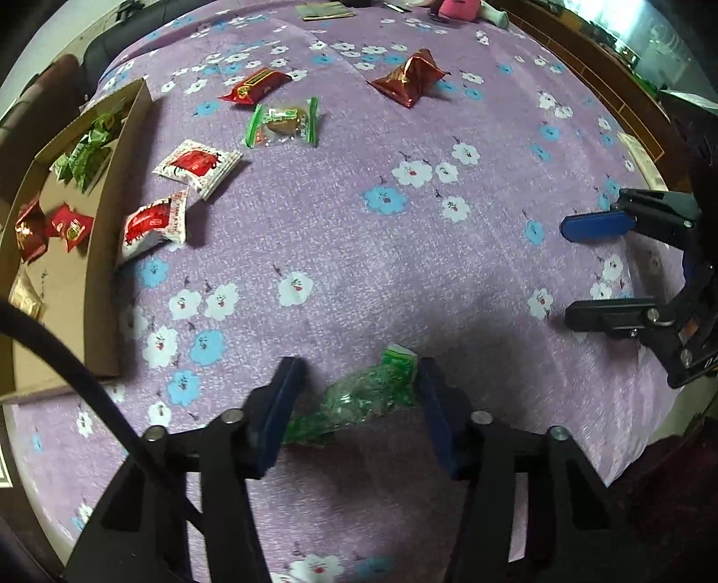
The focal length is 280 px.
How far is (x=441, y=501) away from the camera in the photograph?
3.96 inches

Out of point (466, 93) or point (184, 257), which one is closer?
point (184, 257)

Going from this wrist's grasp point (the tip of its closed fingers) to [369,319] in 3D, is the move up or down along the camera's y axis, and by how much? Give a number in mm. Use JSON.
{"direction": "up", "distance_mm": 24}

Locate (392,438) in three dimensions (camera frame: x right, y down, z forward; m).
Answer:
(0.016, 0.065, 0.112)

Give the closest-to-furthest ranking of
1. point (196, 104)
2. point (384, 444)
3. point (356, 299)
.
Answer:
point (384, 444), point (356, 299), point (196, 104)

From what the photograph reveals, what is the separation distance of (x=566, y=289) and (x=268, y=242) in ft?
0.598

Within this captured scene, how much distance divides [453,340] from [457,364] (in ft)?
0.040

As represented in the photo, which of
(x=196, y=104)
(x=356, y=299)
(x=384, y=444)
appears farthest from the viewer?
(x=196, y=104)

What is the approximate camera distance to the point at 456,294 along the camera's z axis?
135 mm

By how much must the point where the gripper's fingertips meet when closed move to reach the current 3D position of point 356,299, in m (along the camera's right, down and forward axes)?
(0.000, -0.033, 0.002)

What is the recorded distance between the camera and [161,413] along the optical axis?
108mm

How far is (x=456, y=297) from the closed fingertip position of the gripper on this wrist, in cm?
6.1

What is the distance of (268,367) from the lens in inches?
4.74

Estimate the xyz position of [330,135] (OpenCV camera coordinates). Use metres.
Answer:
(-0.018, -0.109, 0.165)

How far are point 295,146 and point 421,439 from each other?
0.187m

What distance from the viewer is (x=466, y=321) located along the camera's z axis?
0.428 feet

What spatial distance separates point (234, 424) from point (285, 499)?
0.212 ft

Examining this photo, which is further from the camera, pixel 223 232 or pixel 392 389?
pixel 223 232

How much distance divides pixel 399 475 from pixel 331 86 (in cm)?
27.4

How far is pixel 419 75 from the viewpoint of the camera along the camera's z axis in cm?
16.4

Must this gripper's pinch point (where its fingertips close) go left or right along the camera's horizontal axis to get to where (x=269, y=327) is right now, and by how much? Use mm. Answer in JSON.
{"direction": "left", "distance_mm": 41}

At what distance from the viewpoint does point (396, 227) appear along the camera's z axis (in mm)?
145

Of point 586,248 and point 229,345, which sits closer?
point 229,345

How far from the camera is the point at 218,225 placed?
142mm

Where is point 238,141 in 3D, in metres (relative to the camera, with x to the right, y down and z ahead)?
(-0.085, -0.111, 0.163)

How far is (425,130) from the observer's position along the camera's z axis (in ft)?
0.563

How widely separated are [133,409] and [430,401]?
155 millimetres
